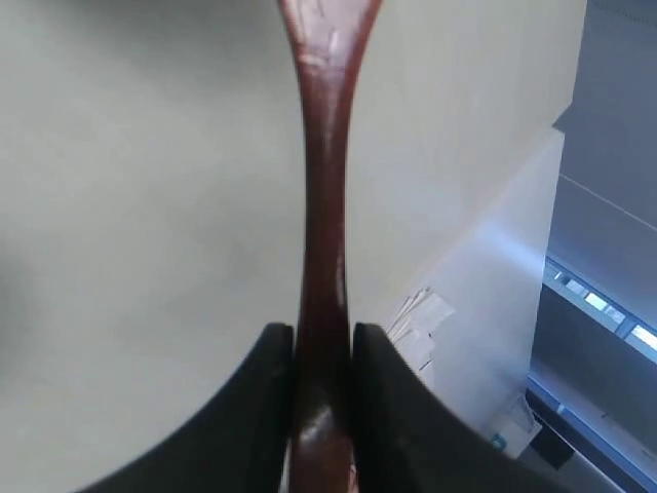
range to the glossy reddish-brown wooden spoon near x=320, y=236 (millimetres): 100
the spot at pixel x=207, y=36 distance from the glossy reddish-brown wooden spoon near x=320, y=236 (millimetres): 138
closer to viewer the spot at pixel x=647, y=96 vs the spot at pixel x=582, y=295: spot at pixel x=647, y=96
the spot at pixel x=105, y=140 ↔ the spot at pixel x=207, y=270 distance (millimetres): 107
